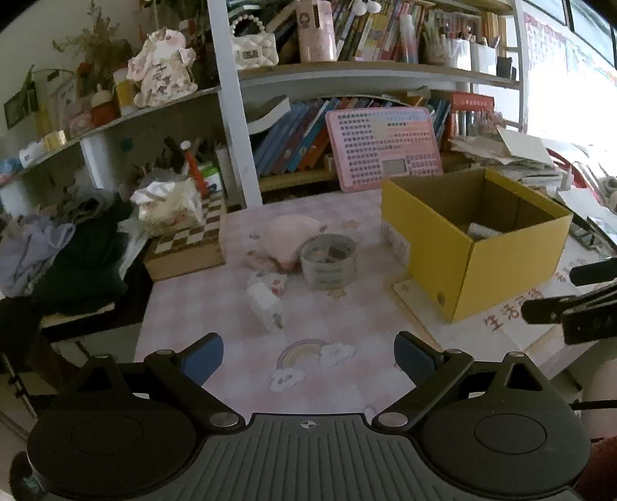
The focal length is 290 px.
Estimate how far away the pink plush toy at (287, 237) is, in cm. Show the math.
Real span ≈ 8.4 cm
Edge pixels: (272, 257), (305, 215)
Apparent span = sqrt((305 - 272)^2 + (257 - 215)^2) = 53 px
Distance from the camera = focal length * real span / apparent span = 290 * 8.4 / 53 = 46.0 cm
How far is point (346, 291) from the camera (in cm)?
39.8
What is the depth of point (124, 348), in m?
0.843
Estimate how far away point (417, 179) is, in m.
0.435
